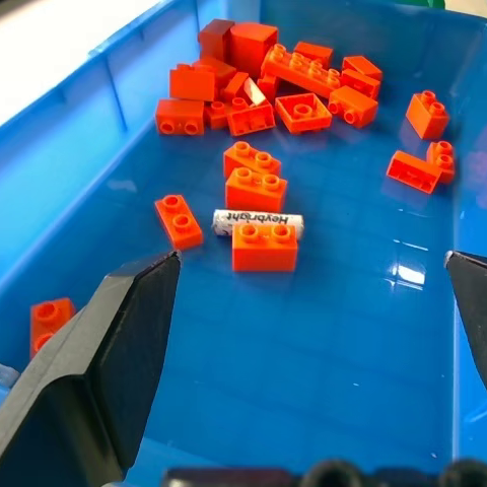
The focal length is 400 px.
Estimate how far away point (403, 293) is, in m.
0.199
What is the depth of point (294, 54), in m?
0.298
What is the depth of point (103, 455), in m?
0.067
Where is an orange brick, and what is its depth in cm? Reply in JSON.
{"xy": [255, 192], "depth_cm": 21.1}
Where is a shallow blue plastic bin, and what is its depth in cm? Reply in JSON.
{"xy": [338, 357], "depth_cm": 17.4}
